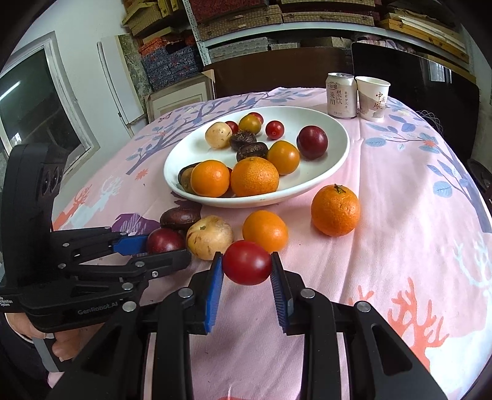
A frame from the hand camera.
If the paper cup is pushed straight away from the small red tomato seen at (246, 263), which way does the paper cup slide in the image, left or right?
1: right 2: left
1: right
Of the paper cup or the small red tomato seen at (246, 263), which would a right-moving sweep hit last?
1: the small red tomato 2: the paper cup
2: the paper cup
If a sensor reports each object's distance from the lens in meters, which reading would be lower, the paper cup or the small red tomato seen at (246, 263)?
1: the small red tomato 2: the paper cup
1: the small red tomato
